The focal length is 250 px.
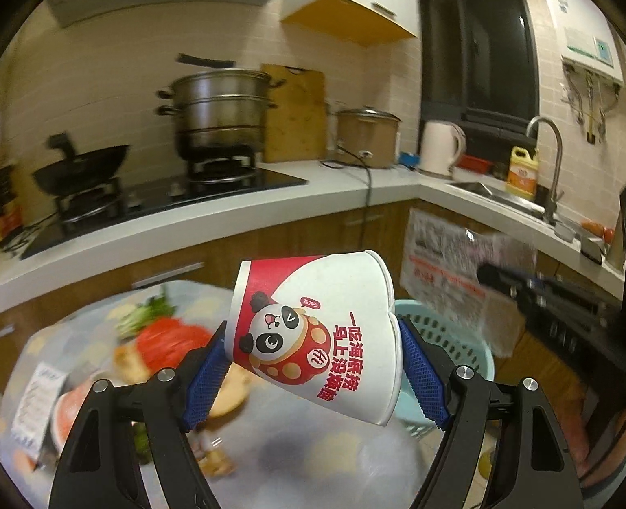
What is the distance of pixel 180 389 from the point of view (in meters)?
0.06

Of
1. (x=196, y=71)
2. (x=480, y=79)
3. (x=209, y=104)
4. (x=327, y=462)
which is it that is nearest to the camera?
(x=327, y=462)

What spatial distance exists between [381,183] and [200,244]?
514 millimetres

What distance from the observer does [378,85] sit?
1.06 metres

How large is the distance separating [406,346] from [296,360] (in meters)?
0.04

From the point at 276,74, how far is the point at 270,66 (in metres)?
0.05

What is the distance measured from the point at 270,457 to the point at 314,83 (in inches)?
49.23

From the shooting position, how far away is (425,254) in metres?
0.23

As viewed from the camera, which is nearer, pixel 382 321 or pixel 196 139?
pixel 382 321

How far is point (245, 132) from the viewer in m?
0.58

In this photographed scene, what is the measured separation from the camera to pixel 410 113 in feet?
3.76

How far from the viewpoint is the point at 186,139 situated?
21.37 inches

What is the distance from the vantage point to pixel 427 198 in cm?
73.0

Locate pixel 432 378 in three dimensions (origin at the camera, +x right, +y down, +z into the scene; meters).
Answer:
(0.040, 0.042, 0.070)

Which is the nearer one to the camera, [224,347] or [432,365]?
[432,365]

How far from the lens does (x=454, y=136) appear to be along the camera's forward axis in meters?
0.79

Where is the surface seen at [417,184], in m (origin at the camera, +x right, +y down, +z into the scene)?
(0.334, -0.224, 0.731)

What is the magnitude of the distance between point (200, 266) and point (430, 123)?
0.98 m

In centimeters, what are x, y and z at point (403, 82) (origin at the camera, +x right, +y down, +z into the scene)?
(47.5, -91.5, 103.1)

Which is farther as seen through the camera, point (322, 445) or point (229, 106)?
point (229, 106)

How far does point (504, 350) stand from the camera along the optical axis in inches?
6.40

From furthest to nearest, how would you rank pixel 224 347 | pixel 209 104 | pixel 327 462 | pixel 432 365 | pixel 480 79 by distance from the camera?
pixel 480 79 > pixel 209 104 > pixel 327 462 > pixel 224 347 > pixel 432 365

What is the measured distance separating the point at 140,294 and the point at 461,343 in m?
0.59
